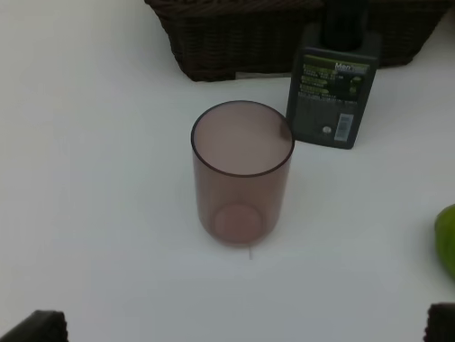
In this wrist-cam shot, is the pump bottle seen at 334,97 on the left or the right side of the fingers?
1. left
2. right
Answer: 2
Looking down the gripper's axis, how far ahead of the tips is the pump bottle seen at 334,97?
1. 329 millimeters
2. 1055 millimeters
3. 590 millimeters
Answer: 1
